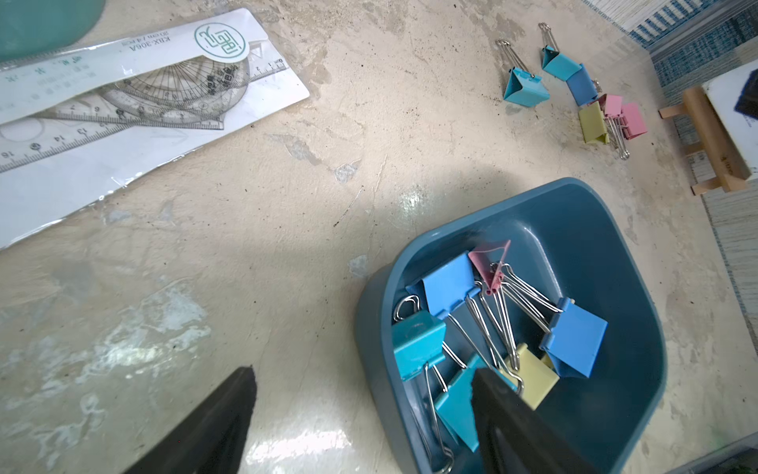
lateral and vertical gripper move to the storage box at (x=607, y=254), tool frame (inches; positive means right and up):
8, -1
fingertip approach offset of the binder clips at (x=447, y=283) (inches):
4
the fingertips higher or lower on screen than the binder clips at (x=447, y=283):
lower
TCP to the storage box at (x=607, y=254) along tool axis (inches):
5
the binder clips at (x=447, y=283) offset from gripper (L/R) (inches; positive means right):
2
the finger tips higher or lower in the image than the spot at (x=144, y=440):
higher
